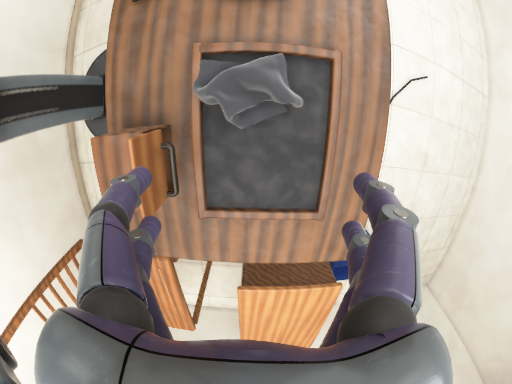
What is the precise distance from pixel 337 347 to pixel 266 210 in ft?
1.403

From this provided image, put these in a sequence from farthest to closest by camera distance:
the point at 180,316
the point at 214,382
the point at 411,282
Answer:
the point at 180,316 > the point at 411,282 > the point at 214,382

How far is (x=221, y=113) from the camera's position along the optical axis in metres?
0.381

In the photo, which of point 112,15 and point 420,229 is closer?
point 112,15

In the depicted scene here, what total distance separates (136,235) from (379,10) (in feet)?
2.030

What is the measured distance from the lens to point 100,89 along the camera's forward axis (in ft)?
2.479

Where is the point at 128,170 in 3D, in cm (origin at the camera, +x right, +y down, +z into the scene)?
(-22.8, -3.8, 30.9)

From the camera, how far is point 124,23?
286 mm

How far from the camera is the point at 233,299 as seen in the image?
5.845 ft

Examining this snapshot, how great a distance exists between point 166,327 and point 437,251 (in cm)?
276.5

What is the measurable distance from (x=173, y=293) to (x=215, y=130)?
0.785m

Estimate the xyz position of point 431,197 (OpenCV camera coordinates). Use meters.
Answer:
(1.596, 0.050, 1.342)

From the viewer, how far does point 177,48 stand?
1.078 feet

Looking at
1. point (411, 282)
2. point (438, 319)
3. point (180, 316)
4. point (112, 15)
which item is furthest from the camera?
point (438, 319)

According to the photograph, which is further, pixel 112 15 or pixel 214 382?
pixel 112 15

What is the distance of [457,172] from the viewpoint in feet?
4.064

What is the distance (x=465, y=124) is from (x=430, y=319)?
213.1cm

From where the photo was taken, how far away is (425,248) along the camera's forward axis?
158.8 cm

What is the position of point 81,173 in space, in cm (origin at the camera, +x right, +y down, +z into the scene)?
(-147.4, -15.6, 124.7)

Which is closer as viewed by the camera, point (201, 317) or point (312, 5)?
point (312, 5)

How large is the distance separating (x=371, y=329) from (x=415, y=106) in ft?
5.446

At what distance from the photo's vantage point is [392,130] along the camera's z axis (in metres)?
1.135

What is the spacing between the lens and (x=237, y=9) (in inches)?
11.65
